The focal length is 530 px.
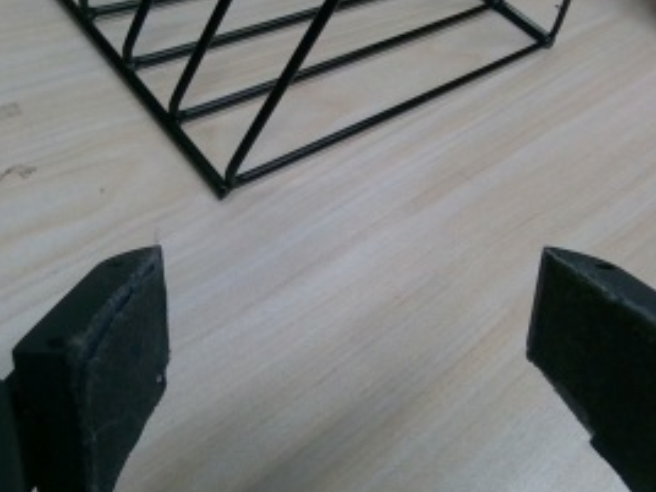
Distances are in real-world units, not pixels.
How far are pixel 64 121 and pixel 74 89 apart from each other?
16 mm

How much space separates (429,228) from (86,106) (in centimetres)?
12.4

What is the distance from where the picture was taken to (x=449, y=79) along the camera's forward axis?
23.3cm

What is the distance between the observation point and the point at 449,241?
0.597 feet

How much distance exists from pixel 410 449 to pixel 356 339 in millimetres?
33

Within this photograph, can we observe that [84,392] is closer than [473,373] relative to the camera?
Yes

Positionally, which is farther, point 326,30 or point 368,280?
point 326,30

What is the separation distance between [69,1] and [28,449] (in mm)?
192

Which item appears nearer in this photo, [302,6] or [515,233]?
[515,233]

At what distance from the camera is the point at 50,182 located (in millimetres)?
158

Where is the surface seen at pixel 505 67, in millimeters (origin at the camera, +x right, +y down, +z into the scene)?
(82, -83, 249)

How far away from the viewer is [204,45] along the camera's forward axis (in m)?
0.170

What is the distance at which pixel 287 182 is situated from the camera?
180 mm

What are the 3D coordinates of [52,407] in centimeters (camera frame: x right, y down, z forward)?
(-3.3, 2.0, 6.3)

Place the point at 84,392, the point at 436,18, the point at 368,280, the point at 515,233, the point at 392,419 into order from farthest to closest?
1. the point at 436,18
2. the point at 515,233
3. the point at 368,280
4. the point at 392,419
5. the point at 84,392

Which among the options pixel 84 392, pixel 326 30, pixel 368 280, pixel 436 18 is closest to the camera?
pixel 84 392

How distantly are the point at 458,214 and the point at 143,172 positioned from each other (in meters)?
0.108

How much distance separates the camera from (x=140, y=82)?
7.28 inches

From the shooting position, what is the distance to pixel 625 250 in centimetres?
19.9

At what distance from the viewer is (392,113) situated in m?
0.209

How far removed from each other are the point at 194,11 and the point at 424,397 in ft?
0.582

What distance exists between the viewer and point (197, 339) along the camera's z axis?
14.2cm

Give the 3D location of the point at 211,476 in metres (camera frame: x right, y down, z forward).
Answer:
(-0.028, 0.055, 0.125)
